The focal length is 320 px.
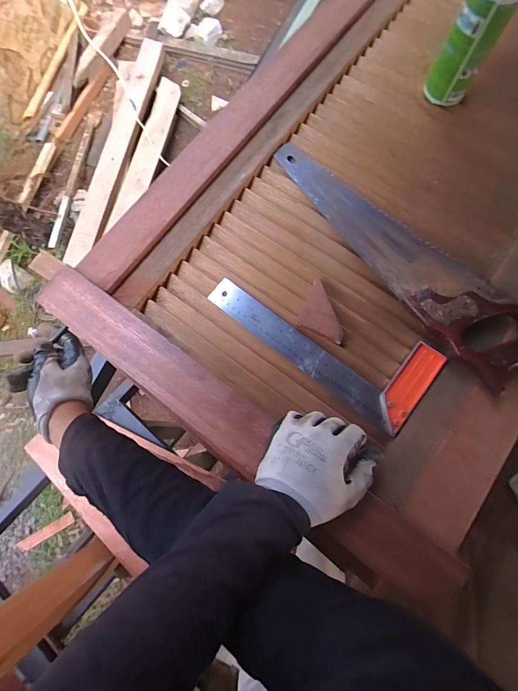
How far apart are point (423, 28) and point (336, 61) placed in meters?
0.20

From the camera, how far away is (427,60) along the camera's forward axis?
56.9cm

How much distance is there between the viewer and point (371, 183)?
49.8cm

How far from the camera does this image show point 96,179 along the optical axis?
2103mm

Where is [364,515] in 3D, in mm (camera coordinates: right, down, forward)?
(116, 187, 350)

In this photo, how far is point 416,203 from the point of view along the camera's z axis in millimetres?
460

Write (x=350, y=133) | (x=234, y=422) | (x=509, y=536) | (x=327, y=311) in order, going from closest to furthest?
(x=234, y=422)
(x=327, y=311)
(x=350, y=133)
(x=509, y=536)

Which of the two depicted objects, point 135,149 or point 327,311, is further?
point 135,149

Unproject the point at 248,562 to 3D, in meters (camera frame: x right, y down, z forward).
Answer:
(-0.009, 0.183, 0.268)

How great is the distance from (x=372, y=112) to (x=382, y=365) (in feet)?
1.42

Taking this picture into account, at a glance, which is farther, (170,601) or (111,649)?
(170,601)

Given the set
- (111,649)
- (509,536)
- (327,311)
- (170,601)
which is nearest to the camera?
(111,649)

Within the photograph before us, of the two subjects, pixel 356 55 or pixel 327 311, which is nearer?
pixel 327 311

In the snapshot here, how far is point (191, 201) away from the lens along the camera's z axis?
0.47 meters

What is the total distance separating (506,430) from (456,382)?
0.243 ft

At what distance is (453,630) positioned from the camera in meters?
1.03

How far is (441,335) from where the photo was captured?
38.7 cm

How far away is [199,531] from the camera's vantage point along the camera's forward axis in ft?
0.95

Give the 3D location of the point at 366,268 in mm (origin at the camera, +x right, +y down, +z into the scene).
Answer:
(147, -106, 437)

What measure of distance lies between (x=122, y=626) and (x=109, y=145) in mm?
2600

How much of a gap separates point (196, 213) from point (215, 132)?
14.2 centimetres

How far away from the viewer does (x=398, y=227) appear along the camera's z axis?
43.8 cm

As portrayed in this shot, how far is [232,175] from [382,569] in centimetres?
54.6
